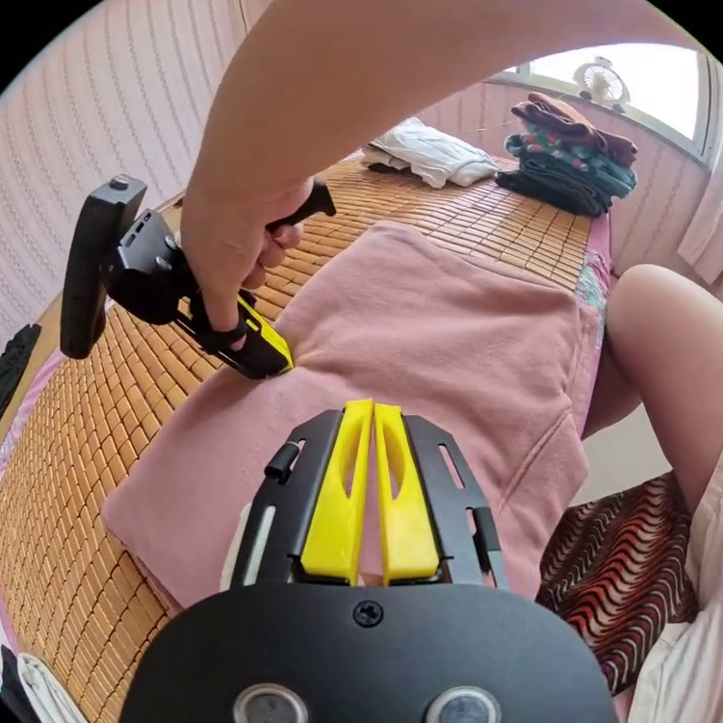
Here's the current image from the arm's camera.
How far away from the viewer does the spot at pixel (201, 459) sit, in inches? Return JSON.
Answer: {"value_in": 9}
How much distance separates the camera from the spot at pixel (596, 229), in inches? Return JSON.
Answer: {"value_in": 18}
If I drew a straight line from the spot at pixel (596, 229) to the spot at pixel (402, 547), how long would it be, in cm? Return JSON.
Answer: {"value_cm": 78}
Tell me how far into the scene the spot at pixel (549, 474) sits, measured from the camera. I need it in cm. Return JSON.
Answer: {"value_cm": 17}
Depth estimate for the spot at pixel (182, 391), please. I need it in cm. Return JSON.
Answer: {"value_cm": 31}
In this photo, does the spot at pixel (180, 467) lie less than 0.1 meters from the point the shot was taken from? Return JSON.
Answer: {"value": false}
